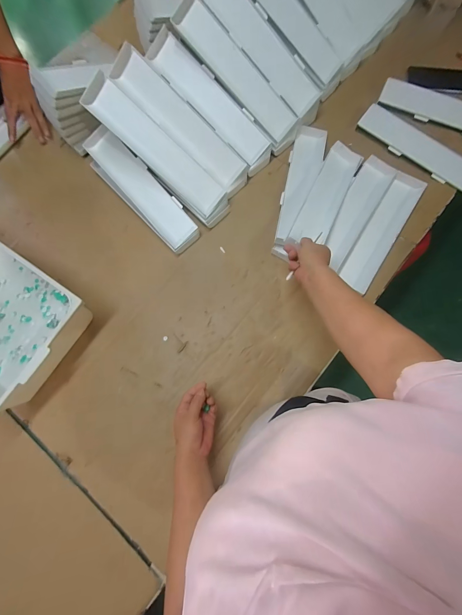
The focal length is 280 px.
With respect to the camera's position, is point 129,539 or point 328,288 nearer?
point 328,288

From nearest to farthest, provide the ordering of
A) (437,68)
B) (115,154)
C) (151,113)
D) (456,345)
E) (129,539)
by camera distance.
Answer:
(129,539) < (151,113) < (115,154) < (437,68) < (456,345)

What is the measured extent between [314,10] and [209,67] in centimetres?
30.9

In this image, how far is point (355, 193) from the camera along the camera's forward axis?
0.669 metres

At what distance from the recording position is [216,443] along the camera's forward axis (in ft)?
1.882

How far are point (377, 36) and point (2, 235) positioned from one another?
1.134 m

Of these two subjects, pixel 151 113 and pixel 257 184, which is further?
pixel 257 184

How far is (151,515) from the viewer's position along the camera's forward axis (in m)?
0.535

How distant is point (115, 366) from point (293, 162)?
0.654m

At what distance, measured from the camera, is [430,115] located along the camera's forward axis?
2.357 ft

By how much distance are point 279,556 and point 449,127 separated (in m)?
0.981

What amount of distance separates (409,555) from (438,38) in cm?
120.5

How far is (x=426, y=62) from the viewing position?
0.774 metres

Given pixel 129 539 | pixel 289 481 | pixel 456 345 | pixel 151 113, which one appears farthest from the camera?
pixel 456 345

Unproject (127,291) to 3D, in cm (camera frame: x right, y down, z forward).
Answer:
(-24.0, -3.8, 64.5)

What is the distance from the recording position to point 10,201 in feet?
2.384

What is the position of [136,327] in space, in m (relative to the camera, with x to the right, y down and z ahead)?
(-0.214, 0.044, 0.631)

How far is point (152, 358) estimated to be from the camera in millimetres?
614

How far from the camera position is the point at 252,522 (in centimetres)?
22.0

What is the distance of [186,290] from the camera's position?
644mm

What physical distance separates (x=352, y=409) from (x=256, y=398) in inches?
13.86

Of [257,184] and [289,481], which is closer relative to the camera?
[289,481]

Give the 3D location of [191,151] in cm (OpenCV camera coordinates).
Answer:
(-8.9, -35.7, 63.9)
